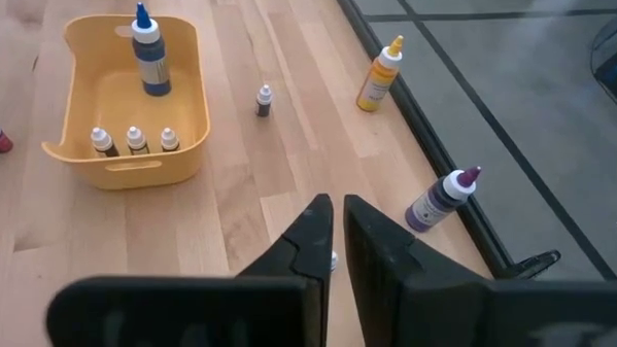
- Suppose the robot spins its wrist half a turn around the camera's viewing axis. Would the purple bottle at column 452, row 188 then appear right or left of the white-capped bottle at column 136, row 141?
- left
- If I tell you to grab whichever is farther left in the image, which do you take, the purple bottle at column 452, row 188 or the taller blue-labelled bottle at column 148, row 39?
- the taller blue-labelled bottle
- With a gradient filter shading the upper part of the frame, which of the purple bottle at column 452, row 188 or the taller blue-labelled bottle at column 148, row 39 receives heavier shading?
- the taller blue-labelled bottle
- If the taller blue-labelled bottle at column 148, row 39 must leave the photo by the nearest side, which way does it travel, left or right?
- left
